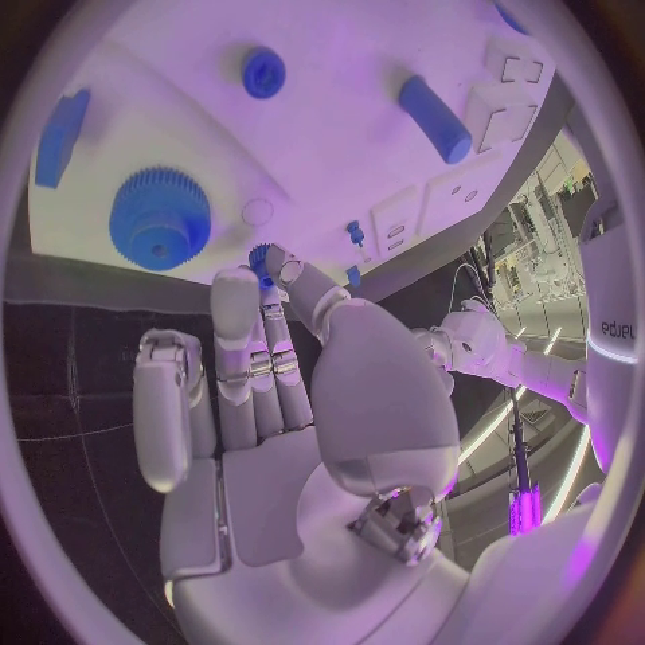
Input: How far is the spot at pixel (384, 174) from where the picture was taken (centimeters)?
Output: Estimated at 12 centimeters.
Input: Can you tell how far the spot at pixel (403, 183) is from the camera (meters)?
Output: I'd estimate 0.13 meters.
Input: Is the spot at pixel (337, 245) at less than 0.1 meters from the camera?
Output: no
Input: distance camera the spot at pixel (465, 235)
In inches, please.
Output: 13 inches.
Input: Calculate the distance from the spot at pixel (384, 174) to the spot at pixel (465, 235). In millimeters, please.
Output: Around 390 millimeters, point to point.
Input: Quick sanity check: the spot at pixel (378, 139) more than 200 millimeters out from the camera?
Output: no
